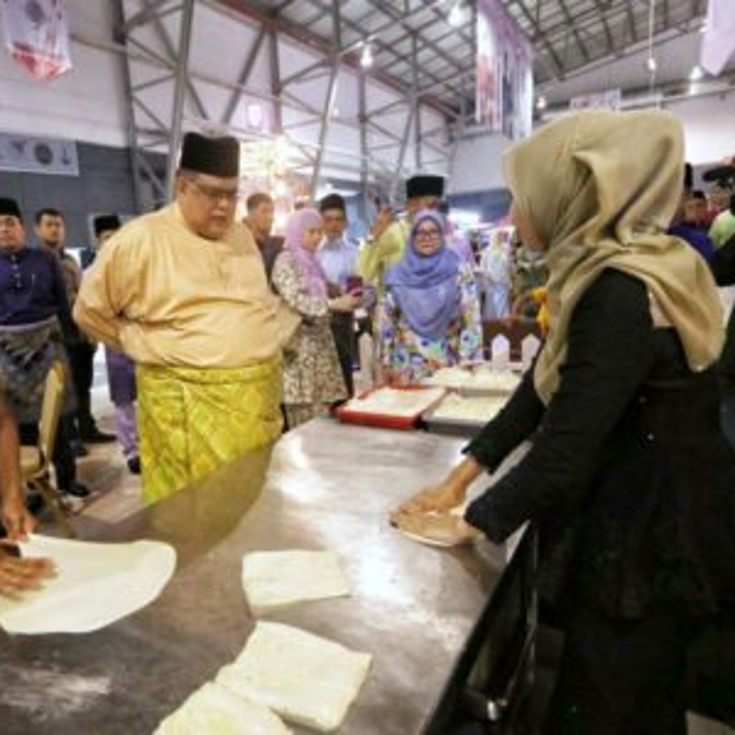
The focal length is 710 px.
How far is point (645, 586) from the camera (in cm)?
114.1
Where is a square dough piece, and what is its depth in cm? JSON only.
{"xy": [290, 579], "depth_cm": 114.7}
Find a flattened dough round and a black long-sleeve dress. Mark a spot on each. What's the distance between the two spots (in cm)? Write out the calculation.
Flattened dough round: at (89, 584), depth ≈ 117.2 cm
Black long-sleeve dress: at (625, 471), depth ≈ 115.6 cm
Difference in the image plane ≈ 90.2 cm
Depth difference = 117.2 - 115.6 = 1.6 cm
Total distance = √(difference in the image plane² + depth difference²) = √(90.2² + 1.6²) = 90.2 cm
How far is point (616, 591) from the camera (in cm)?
114.6
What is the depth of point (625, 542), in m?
1.151
